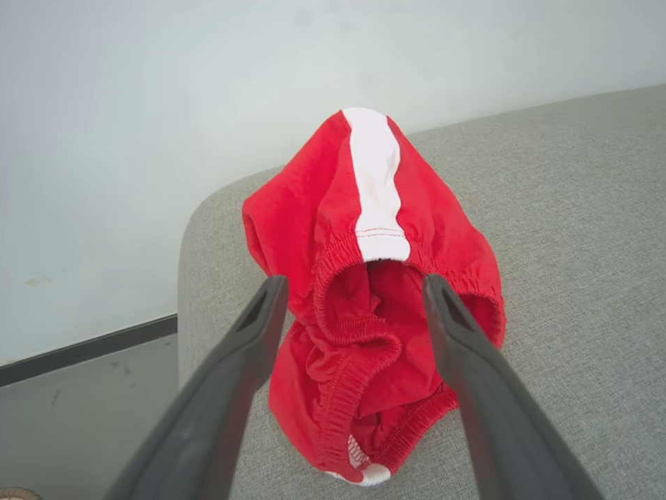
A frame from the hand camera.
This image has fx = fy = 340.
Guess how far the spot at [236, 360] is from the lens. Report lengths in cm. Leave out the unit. 8.1
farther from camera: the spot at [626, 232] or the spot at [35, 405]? spot at [35, 405]
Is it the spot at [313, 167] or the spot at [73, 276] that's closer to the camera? spot at [313, 167]
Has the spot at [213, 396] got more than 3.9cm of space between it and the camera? yes
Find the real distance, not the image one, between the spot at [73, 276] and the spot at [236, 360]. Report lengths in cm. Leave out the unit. 60.3
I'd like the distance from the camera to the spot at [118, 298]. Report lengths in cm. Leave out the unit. 60.3
